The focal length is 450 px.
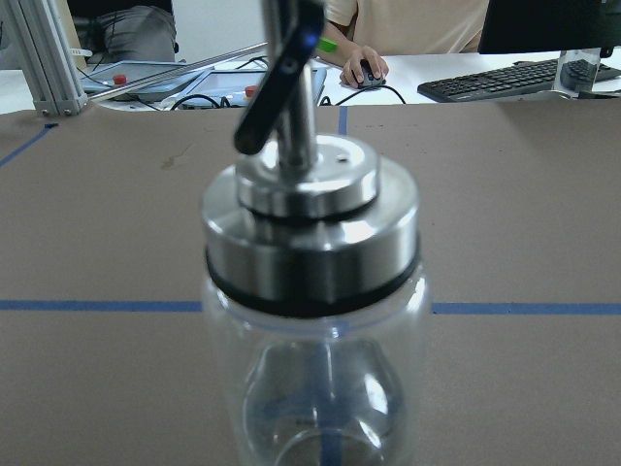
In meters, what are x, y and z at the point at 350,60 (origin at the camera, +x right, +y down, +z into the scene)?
(0.089, -0.390, 1.026)

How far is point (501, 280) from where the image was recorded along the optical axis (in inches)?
12.68

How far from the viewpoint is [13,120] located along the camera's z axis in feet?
2.10

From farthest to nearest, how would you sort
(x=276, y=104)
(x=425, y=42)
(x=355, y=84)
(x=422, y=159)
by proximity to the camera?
(x=425, y=42) > (x=355, y=84) > (x=422, y=159) > (x=276, y=104)

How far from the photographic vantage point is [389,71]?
3.656 ft

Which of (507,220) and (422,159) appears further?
(422,159)

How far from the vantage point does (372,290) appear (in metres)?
0.09

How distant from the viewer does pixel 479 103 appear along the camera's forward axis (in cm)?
61.9

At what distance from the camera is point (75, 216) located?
0.42 metres

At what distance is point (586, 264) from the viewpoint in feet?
1.09

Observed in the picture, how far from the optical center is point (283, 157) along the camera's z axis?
0.10m

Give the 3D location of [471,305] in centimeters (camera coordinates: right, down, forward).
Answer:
(10.7, 5.0, 30.3)

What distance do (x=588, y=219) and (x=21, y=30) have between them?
2.238ft

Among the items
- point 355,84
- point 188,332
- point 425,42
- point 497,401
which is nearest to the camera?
point 497,401

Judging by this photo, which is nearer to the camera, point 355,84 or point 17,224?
point 17,224

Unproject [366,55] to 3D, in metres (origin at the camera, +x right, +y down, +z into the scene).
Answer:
(0.125, -0.402, 1.027)

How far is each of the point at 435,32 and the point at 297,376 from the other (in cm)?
128.2

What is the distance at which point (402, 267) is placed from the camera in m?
0.10

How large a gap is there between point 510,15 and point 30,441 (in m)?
0.74

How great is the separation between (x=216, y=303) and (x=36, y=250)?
0.34 meters

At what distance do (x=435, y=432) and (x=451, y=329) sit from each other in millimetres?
74

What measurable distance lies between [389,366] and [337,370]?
0.06 metres

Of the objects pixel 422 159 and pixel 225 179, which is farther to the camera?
pixel 422 159
